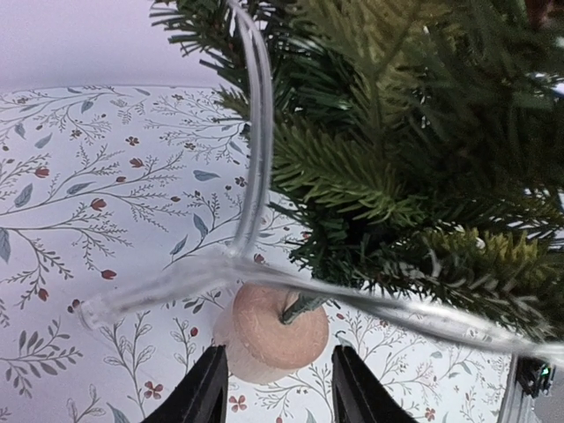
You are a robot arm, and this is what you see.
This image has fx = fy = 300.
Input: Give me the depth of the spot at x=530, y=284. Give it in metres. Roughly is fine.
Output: 0.07 m
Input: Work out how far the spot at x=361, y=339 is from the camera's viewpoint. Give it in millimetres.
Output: 280 mm
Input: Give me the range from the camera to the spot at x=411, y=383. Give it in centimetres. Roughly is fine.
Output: 26 cm
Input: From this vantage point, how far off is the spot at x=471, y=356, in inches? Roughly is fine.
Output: 13 in
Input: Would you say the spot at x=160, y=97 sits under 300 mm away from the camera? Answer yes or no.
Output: no
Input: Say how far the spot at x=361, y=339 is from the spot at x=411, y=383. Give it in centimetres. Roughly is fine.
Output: 8 cm
